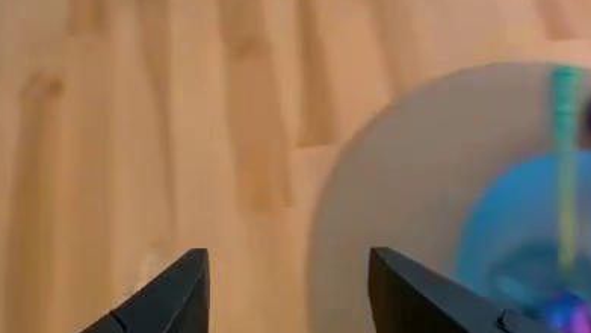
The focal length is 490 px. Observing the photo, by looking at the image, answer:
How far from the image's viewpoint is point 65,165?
0.363m

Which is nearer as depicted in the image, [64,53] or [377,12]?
[64,53]

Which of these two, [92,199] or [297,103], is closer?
[92,199]

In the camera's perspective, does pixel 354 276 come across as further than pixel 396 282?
Yes

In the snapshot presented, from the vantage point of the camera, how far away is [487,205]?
316 mm

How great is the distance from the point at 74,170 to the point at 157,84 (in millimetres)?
98

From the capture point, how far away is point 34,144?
1.212 feet

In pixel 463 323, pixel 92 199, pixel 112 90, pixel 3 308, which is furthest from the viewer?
pixel 112 90

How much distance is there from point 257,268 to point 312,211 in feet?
0.191

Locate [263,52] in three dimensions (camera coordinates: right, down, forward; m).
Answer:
(-0.028, -0.097, 0.421)

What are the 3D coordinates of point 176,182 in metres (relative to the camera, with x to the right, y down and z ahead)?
(-0.090, 0.012, 0.363)

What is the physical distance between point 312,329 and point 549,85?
279mm

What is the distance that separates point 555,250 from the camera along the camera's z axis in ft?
1.161

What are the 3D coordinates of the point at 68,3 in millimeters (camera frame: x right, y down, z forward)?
(-205, -147, 432)

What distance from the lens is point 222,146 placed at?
0.379m

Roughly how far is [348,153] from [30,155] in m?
0.246

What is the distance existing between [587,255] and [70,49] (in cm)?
43.0

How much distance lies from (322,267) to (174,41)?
230 mm

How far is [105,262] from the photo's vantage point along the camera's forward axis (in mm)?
333

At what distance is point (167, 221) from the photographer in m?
0.350

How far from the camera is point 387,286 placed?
9.4 centimetres

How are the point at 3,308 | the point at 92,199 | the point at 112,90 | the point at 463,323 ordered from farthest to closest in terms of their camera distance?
1. the point at 112,90
2. the point at 92,199
3. the point at 3,308
4. the point at 463,323

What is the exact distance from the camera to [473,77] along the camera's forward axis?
42.0 centimetres
